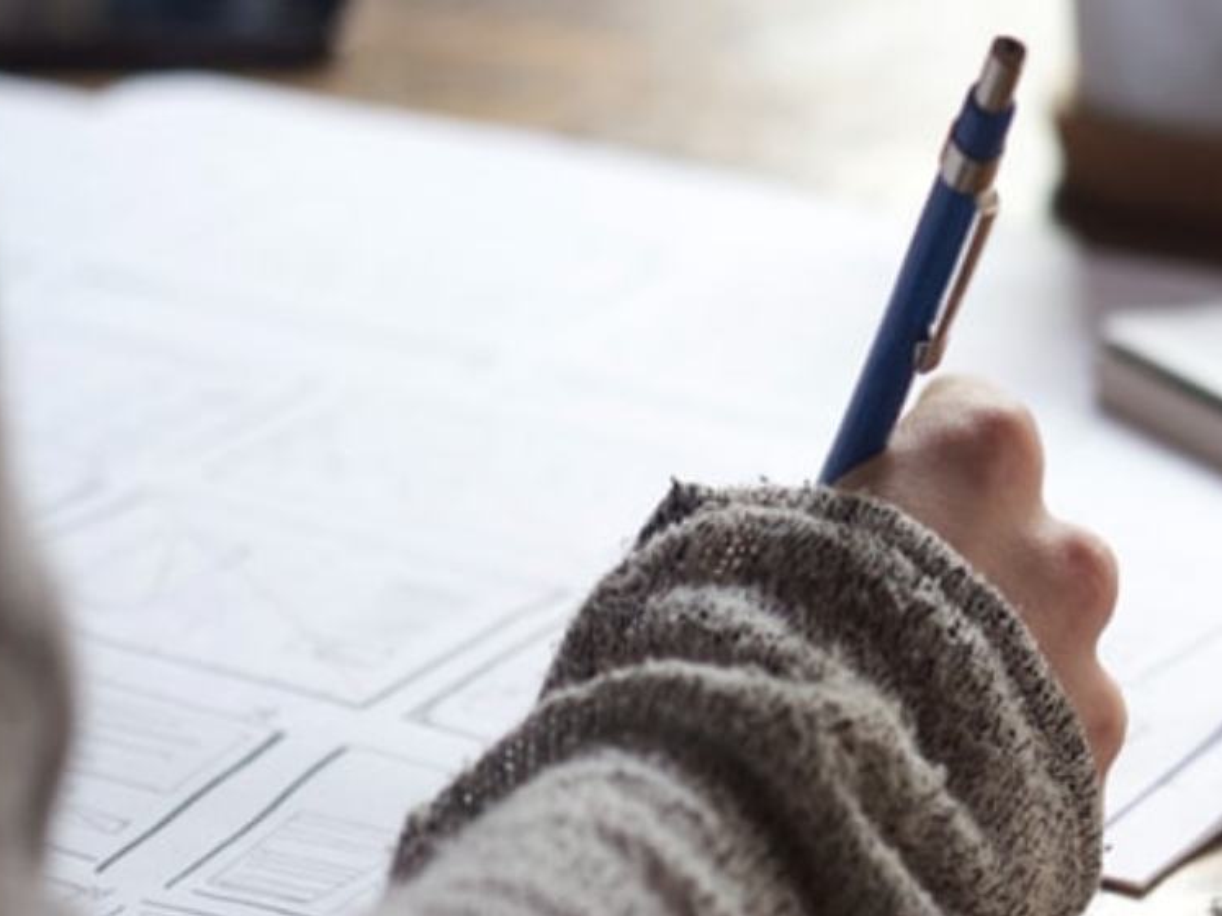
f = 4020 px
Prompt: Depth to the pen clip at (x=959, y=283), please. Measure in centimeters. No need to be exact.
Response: Roughly 72 centimeters

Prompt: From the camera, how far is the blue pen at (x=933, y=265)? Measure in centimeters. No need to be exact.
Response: Roughly 72 centimeters

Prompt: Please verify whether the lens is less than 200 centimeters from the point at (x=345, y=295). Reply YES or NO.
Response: YES

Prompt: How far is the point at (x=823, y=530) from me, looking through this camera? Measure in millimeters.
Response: Roughly 663 millimeters

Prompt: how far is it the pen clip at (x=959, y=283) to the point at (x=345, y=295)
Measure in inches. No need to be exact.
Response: Roughly 13 inches

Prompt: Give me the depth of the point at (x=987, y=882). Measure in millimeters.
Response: Roughly 658 millimeters

